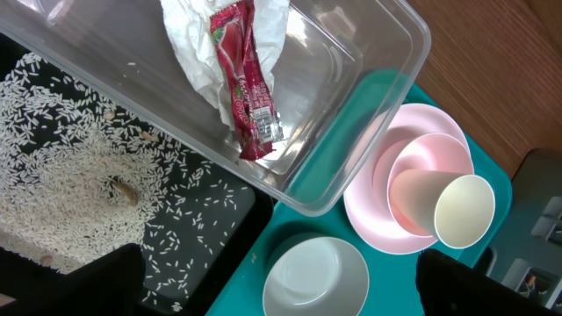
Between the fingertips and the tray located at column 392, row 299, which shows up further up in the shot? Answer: The fingertips
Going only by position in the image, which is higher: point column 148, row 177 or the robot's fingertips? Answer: Point column 148, row 177
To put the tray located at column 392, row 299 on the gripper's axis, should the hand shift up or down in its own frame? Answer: Down
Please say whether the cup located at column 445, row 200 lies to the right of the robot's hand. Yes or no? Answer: Yes
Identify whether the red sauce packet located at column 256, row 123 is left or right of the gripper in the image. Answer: Left
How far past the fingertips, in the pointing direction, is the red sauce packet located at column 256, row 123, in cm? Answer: 18.6 cm
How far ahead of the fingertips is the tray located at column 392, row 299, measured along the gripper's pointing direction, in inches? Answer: 7.6 in
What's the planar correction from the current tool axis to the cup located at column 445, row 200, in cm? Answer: 15.9 cm right, 8.5 cm down
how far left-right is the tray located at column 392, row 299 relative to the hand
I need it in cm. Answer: 15.2 cm right
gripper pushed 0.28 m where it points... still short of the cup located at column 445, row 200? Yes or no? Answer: No
